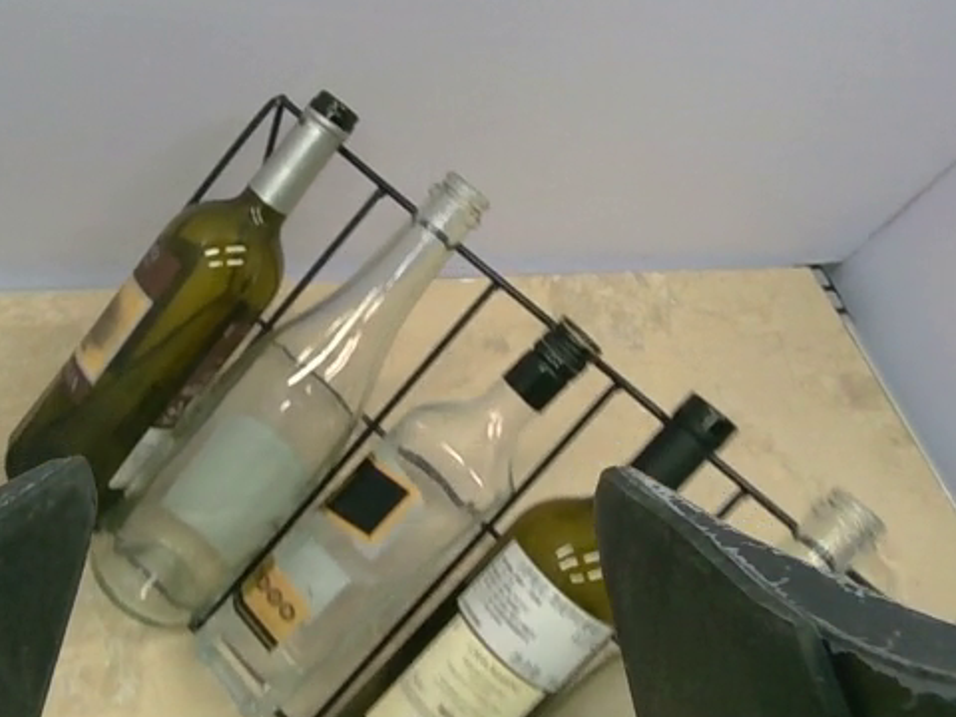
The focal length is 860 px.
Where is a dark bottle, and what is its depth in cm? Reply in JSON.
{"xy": [172, 327], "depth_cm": 47.3}
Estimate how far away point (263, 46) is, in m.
0.523
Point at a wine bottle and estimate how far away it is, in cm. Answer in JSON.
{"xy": [265, 427], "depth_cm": 47.3}
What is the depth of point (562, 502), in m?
0.447
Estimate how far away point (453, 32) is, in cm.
55.0
